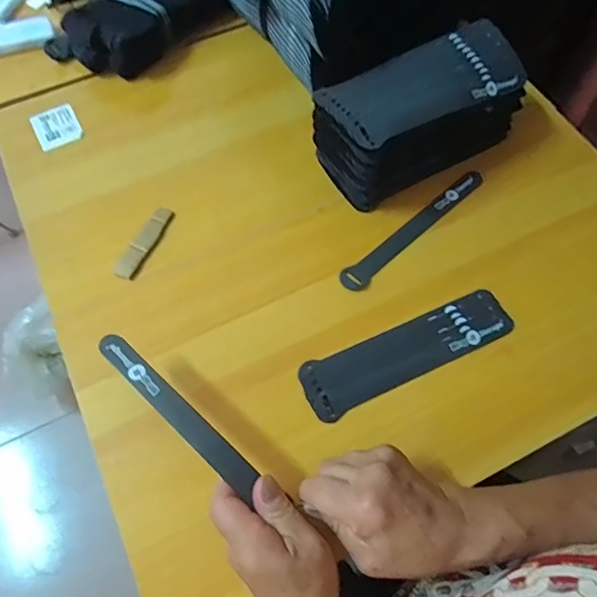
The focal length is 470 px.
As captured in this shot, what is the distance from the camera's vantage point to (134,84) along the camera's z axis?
58.0cm

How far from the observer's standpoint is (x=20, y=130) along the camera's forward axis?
54.3cm

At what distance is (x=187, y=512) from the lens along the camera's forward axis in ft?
1.183

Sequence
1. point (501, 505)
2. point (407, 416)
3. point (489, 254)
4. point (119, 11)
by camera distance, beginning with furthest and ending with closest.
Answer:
point (489, 254) → point (119, 11) → point (407, 416) → point (501, 505)

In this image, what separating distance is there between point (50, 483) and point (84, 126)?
0.680 meters

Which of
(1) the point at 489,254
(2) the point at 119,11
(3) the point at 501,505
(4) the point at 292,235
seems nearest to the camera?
(3) the point at 501,505

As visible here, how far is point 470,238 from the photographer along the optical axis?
71.7 centimetres

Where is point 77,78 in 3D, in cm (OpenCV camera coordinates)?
(-27.5, -27.2, 58.2)

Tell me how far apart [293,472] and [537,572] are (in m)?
0.178

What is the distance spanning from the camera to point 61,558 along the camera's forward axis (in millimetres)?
781

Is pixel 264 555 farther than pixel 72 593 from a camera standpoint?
No

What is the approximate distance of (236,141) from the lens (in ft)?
1.787

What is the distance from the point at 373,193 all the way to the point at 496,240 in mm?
309

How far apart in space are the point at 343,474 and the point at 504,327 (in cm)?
22.2

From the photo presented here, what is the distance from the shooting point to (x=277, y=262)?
1.578 feet

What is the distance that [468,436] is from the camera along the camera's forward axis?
1.379 feet

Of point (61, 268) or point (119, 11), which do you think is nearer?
point (61, 268)

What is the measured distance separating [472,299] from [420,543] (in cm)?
24.4

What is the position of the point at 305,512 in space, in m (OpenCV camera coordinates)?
(0.005, 0.150, 0.321)

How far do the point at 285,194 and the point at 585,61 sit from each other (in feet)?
2.851

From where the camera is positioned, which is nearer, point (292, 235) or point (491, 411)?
point (491, 411)

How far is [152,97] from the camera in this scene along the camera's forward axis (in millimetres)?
576

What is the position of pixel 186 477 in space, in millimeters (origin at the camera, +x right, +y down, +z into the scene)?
(-91, 145, 368)
